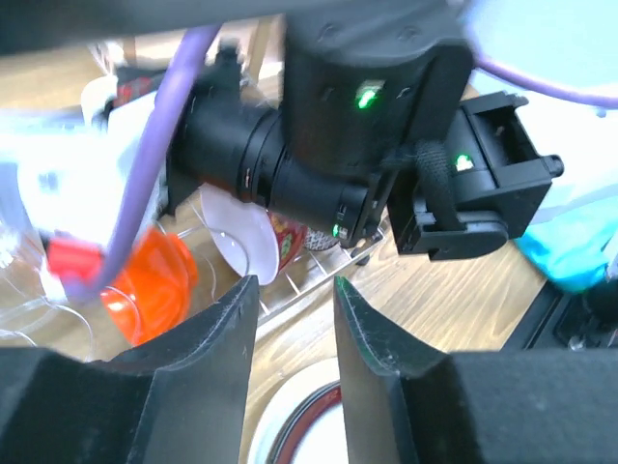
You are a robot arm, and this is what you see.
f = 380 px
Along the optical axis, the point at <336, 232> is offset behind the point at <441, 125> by 1.7 in.
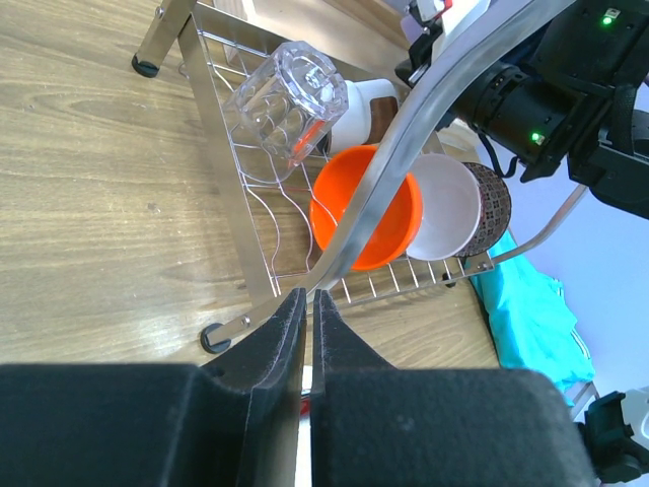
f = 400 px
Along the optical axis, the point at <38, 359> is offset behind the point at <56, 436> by 8.1 in.
